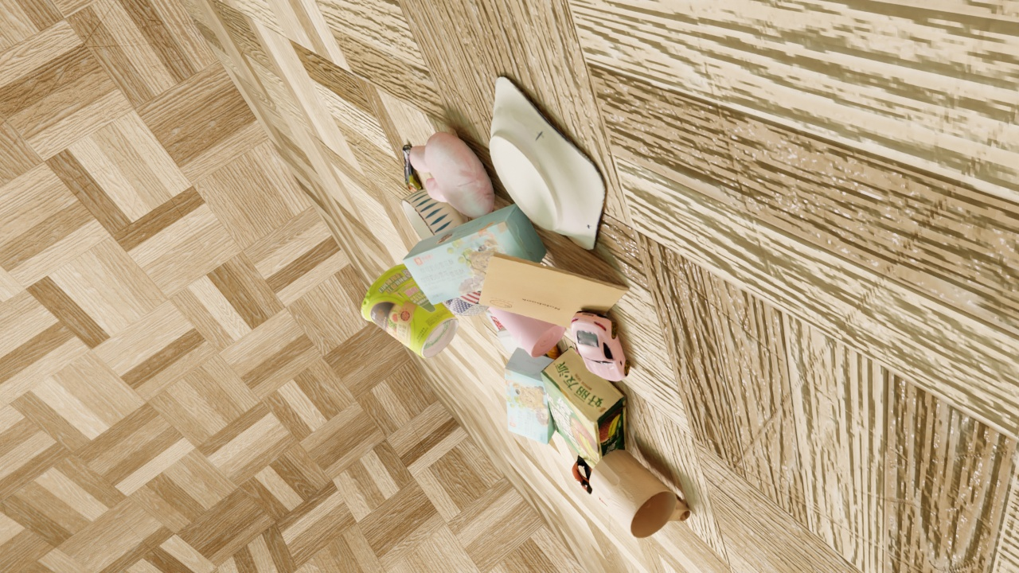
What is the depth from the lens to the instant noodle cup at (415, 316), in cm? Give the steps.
Edge pixels: (374, 282), (443, 350)
True size across the view: about 14.9 cm
Size in pixels = sqrt((443 - 374)^2 + (350 - 282)^2) = 97 px
Focal length: about 730 px
Distance = focal length * true size / size in pixels = 730 * 14.9 / 97 = 112.1 cm
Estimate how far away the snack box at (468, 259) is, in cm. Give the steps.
Edge pixels: (415, 282), (535, 230)
True size across the view: about 16.3 cm
Size in pixels = sqrt((535 - 415)^2 + (282 - 230)^2) = 131 px
Distance = focal length * true size / size in pixels = 730 * 16.3 / 131 = 90.8 cm
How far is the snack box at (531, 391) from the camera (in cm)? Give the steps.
Edge pixels: (524, 350), (526, 437)
True size across the view: about 14.1 cm
Size in pixels = sqrt((526 - 524)^2 + (437 - 350)^2) = 87 px
Distance = focal length * true size / size in pixels = 730 * 14.1 / 87 = 118.3 cm
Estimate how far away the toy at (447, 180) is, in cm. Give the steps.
Edge pixels: (430, 136), (479, 217)
True size across the view: about 12.1 cm
Size in pixels = sqrt((479 - 430)^2 + (217 - 136)^2) = 95 px
Distance = focal length * true size / size in pixels = 730 * 12.1 / 95 = 93.0 cm
